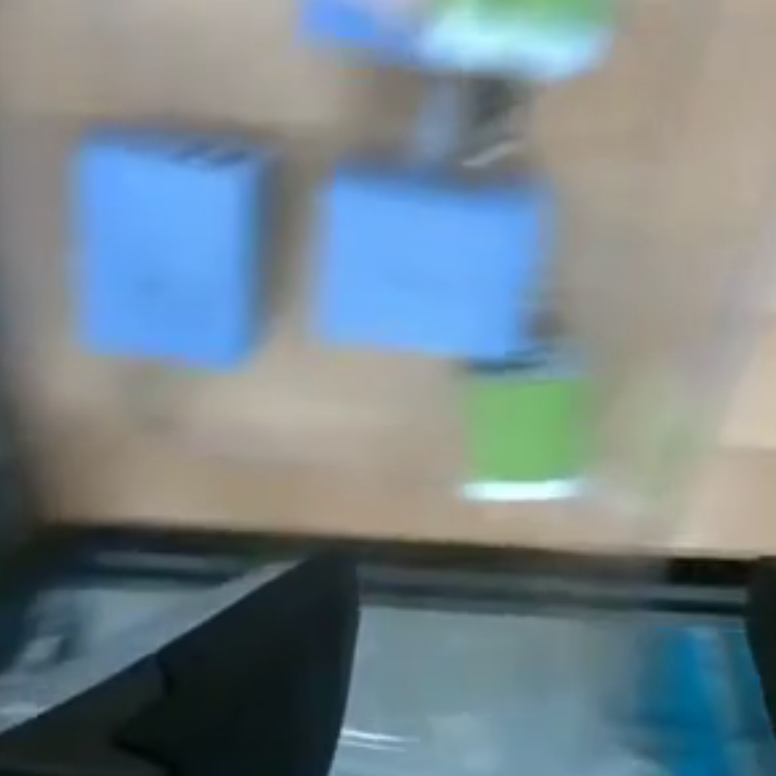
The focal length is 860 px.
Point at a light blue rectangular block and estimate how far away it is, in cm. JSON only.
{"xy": [171, 190], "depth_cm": 21.2}
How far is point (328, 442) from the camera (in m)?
0.28
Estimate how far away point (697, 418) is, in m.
0.27
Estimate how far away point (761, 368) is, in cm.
26.2
